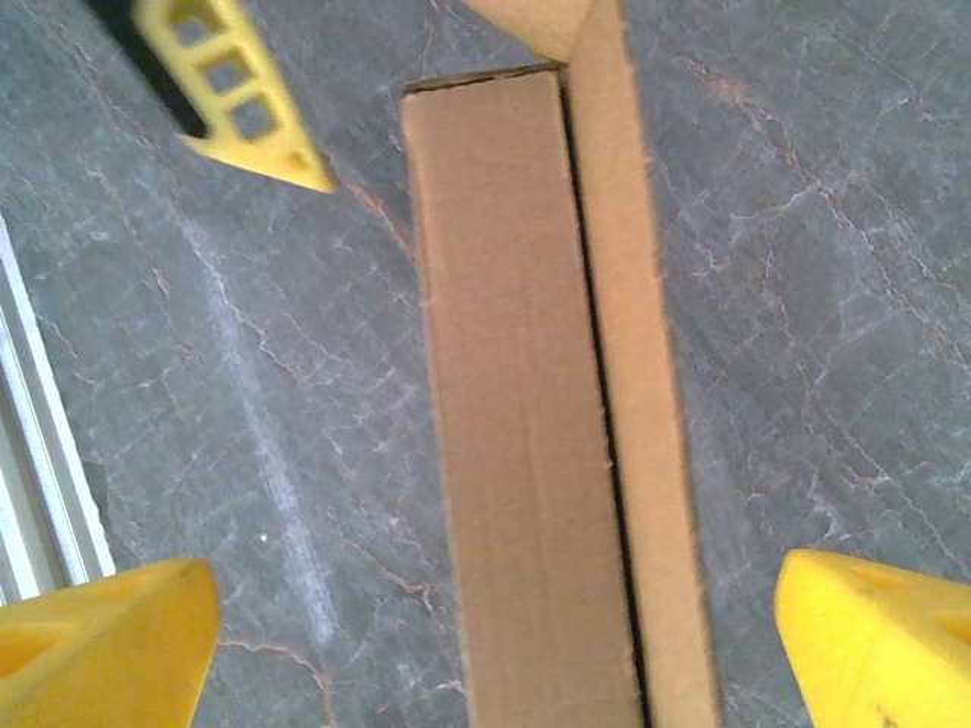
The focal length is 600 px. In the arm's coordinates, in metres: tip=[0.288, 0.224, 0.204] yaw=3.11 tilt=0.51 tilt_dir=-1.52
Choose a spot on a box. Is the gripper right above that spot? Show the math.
Box: pixel (525, 425)
Going straight down, the gripper lands at: (502, 519)
Gap right in the image ≈ 0.005 m
Gap up in the image ≈ 0.022 m
Image right, in the arm's axes = (cos(yaw), sin(yaw)) = (cos(3.11), sin(3.11)) = (-1.000, 0.032)
Image up, in the arm's axes = (-sin(yaw), cos(yaw)) = (-0.032, -1.000)
Move = gap right · image right + gap up · image up = 0.005 · (-1.000, 0.032) + 0.022 · (-0.032, -1.000) = (-0.006, -0.022) m
New position = tip + move = (0.288, 0.224) + (-0.006, -0.022) = (0.282, 0.202) m
Distance to move = √((-0.006)² + (-0.022)²) = 0.023 m
Lined up (within 0.02 m)? 0.023 ≥ 0.02, so no
